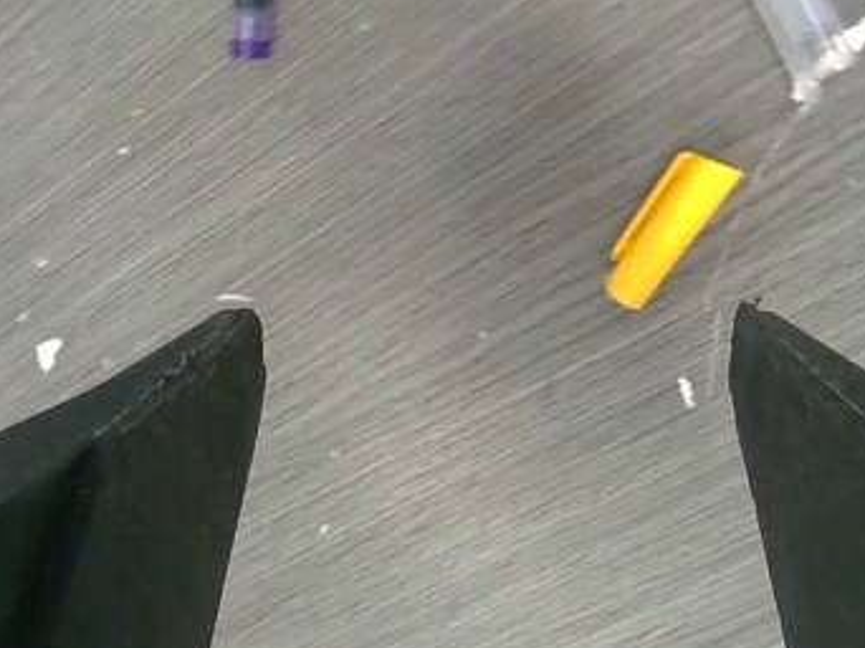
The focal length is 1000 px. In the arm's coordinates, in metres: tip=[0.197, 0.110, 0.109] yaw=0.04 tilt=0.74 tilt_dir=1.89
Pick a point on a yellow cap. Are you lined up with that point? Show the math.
Yellow cap: pixel (694, 188)
Going straight down, the gripper lands at: (593, 216)
Offset right in the picture ~ 0.024 m
Offset up in the picture ~ 0.009 m
Picture right, in the arm's axes = (cos(yaw), sin(yaw)) = (cos(0.04), sin(0.04)) = (0.999, 0.040)
Picture up, in the arm's axes = (-sin(yaw), cos(yaw)) = (-0.040, 0.999)
Move = offset right * picture right + offset up * picture up = 0.024 * (0.999, 0.040) + 0.009 * (-0.040, 0.999) = (0.024, 0.010) m
Target = tip + move = (0.197, 0.110) + (0.024, 0.010) = (0.221, 0.120) m
Length of the move = sqrt(0.024**2 + 0.010**2) = 0.026 m
Lined up (within 0.02 m)? 0.026 >= 0.02, so no
